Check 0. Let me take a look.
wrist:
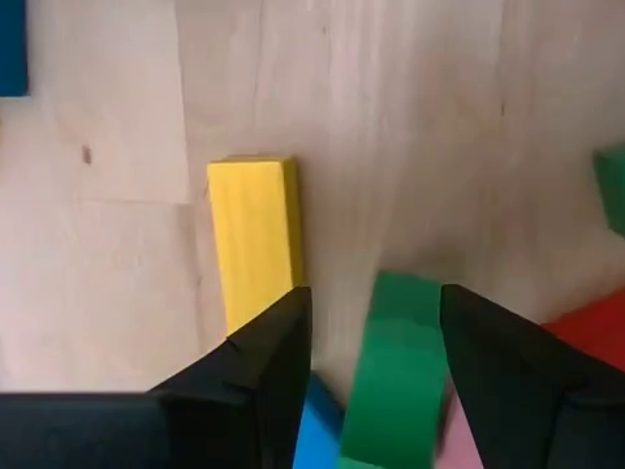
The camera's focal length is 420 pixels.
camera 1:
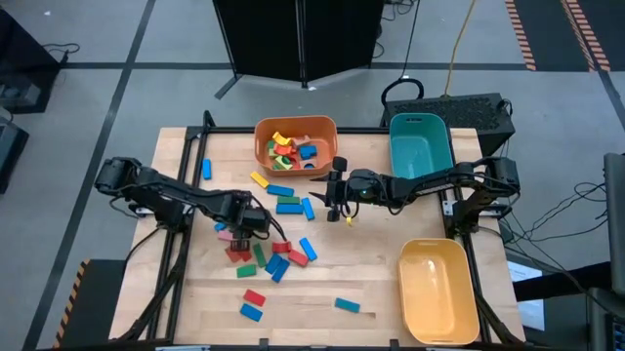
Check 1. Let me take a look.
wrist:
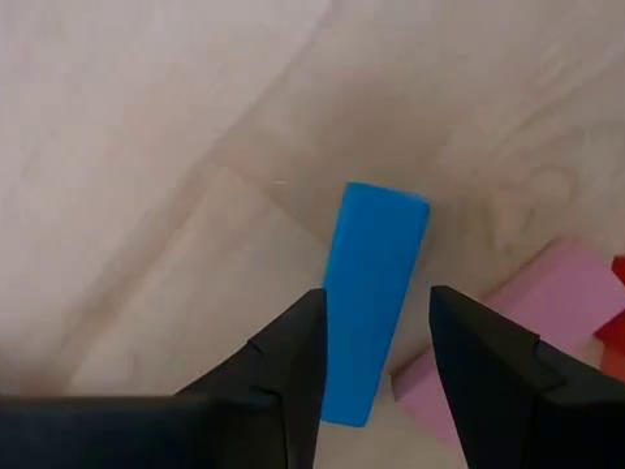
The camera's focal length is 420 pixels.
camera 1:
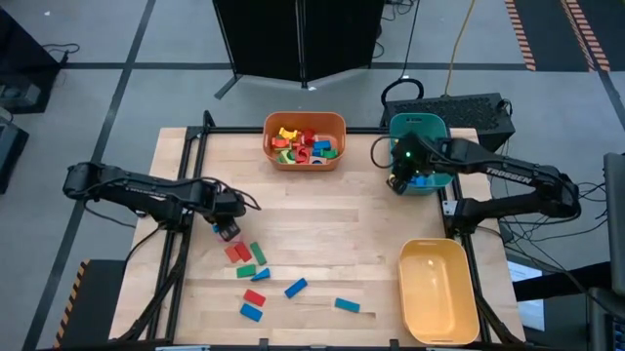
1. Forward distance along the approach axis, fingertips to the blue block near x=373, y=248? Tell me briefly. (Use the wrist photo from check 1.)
1.2 cm more.
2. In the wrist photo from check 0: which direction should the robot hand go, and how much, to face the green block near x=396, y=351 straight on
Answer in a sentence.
0.7 cm to the right and 1.5 cm down should do it.
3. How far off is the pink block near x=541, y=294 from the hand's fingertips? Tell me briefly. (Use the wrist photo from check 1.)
I'd put it at 5.1 cm.
